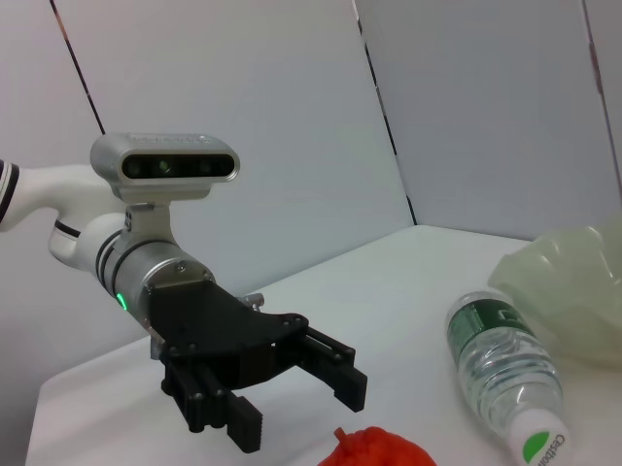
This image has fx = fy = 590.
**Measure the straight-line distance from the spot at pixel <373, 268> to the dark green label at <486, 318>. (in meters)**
Roughly 0.390 metres in a straight line.

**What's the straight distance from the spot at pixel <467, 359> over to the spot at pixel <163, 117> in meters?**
About 0.546 metres apart.

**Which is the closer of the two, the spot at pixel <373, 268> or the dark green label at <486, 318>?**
The dark green label at <486, 318>, I think.

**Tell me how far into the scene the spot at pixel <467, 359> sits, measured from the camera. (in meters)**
The spot at pixel <467, 359> sits about 0.394 metres away.

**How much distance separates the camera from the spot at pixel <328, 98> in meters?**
0.870 metres, roughly.

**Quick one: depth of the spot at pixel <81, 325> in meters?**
Maybe 0.777 metres.

